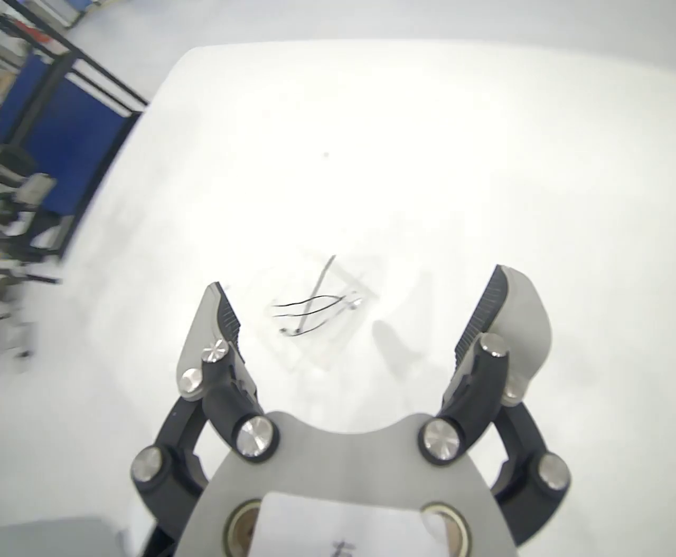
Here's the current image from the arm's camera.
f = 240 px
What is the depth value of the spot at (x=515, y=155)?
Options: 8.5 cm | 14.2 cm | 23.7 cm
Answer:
23.7 cm
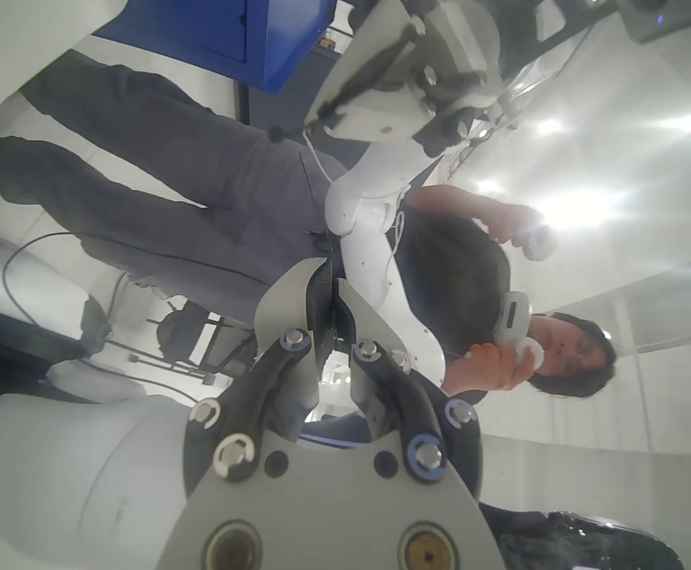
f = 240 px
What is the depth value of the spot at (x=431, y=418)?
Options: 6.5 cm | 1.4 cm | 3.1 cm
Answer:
6.5 cm
